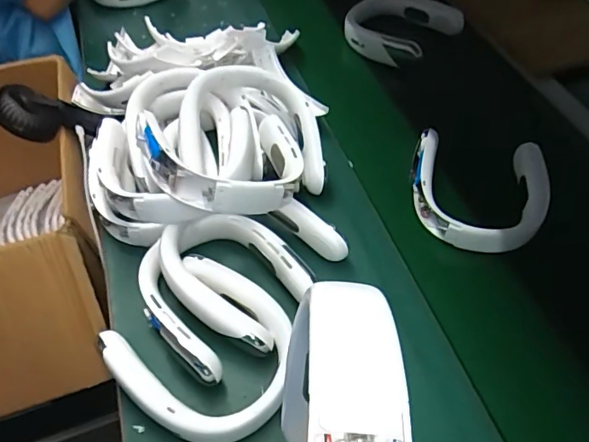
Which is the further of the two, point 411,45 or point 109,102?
point 411,45

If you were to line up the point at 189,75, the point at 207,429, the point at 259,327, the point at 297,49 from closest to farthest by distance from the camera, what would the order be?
1. the point at 207,429
2. the point at 259,327
3. the point at 189,75
4. the point at 297,49

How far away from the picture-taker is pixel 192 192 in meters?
0.56

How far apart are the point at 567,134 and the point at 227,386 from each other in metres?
0.66

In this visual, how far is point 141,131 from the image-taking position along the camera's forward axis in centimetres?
63.9

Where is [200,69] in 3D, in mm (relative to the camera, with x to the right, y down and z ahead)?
(-148, -238, 777)

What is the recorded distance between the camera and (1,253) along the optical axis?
586 mm

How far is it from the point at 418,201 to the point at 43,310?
53.2 cm

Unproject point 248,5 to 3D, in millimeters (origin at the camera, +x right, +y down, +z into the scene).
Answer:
(-103, -475, 1099)

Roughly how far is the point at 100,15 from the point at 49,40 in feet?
0.39

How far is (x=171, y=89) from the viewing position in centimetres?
75.6

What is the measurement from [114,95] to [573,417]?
2.805 ft

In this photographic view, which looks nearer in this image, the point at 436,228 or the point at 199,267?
the point at 199,267

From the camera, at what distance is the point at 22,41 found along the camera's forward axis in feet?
3.26

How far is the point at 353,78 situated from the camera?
0.98 meters

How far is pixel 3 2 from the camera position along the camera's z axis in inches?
36.51

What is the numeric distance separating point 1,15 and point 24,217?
38.9 centimetres

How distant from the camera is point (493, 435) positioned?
532 mm

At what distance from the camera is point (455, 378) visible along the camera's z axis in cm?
57.9

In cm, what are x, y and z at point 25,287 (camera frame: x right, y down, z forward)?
(-33.3, 8.3, 59.4)

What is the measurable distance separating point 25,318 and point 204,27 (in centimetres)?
71.9

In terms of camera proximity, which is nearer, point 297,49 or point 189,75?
point 189,75

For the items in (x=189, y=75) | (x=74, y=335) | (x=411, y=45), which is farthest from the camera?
(x=411, y=45)
